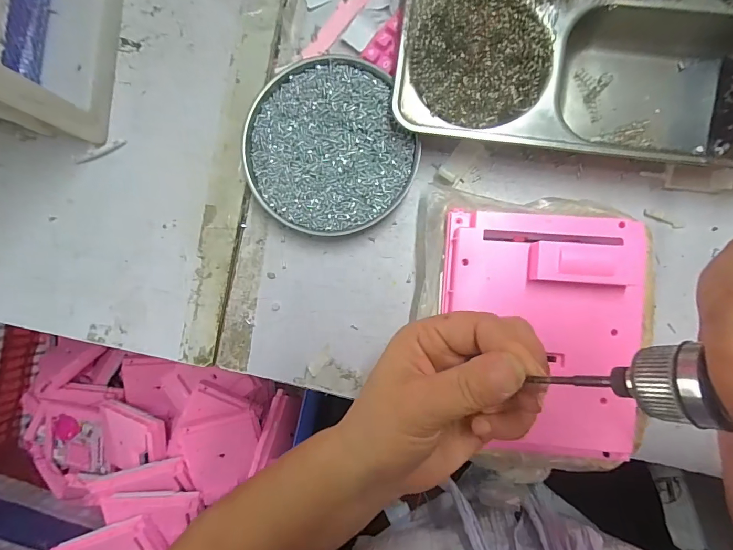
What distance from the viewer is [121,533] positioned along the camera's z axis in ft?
2.099

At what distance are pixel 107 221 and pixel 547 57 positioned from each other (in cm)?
36.9

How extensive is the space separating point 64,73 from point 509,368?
1.296ft

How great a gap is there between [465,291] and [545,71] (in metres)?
0.166

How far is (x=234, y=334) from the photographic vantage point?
334 mm

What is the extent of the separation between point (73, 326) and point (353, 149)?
0.921 ft

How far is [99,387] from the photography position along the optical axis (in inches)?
33.64

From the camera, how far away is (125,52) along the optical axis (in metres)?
0.338

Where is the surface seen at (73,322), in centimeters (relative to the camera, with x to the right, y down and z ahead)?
(-25.1, 4.1, 33.8)

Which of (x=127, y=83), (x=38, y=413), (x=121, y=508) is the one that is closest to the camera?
(x=127, y=83)

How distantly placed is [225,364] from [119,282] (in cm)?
11.5

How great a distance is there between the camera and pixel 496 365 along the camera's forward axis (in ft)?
0.544

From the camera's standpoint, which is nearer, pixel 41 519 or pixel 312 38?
pixel 312 38

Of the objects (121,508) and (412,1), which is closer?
(412,1)

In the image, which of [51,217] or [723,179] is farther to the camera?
[51,217]

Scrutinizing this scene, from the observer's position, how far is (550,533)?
0.247 meters

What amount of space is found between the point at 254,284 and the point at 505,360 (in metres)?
0.228

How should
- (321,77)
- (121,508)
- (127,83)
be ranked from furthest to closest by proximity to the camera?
(121,508) → (127,83) → (321,77)

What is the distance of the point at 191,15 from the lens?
1.095 feet

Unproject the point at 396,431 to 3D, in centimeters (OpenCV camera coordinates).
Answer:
(1.4, 7.4, 18.7)

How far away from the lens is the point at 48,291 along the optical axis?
34.1 centimetres

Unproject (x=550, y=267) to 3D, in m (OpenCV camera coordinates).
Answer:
(0.114, -0.005, 0.244)

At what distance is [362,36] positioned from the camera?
0.324 metres
